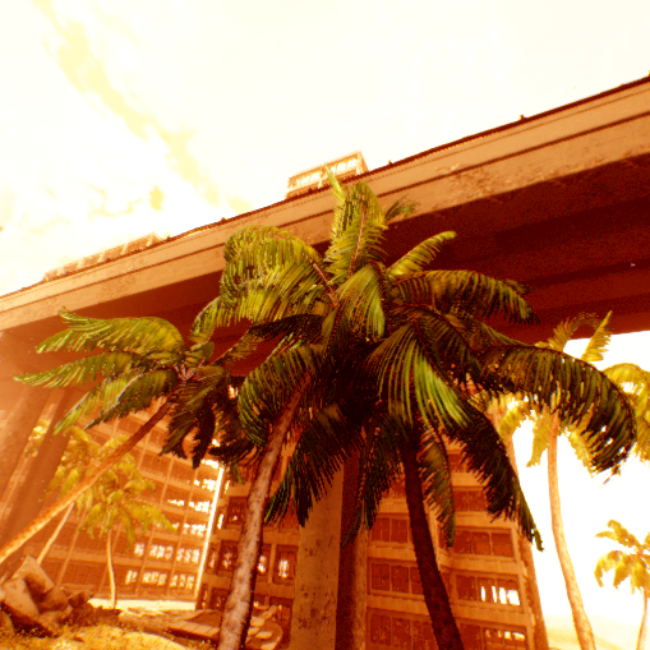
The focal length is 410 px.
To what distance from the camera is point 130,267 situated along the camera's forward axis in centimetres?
2306

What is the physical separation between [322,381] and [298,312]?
2.09 meters

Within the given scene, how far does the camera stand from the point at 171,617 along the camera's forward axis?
3254 cm

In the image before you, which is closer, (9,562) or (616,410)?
(616,410)

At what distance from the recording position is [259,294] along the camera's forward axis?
9880mm

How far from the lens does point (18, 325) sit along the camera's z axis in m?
26.6

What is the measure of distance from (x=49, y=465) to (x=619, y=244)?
3640cm

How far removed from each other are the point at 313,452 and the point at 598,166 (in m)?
13.2

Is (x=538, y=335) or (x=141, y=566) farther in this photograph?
(x=141, y=566)

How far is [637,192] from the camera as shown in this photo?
560 inches

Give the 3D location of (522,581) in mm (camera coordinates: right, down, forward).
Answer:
(14172, 18394, 31130)

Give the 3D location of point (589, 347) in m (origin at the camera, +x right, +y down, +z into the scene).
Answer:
(10.83, 0.88, 17.40)

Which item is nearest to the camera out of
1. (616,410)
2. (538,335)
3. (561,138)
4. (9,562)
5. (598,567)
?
(616,410)

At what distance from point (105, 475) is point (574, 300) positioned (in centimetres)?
2919

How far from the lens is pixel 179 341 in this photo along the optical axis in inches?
436

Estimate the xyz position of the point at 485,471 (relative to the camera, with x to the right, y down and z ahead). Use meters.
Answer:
(2.39, 2.18, 6.35)

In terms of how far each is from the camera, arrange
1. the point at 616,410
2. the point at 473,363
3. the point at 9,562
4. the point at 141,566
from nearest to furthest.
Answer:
the point at 616,410 < the point at 473,363 < the point at 9,562 < the point at 141,566

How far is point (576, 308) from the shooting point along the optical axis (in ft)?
69.8

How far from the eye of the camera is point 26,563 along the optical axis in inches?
764

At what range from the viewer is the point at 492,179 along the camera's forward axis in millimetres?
14968

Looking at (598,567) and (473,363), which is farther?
(598,567)

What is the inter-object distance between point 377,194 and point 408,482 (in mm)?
12342

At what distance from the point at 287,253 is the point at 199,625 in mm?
27183
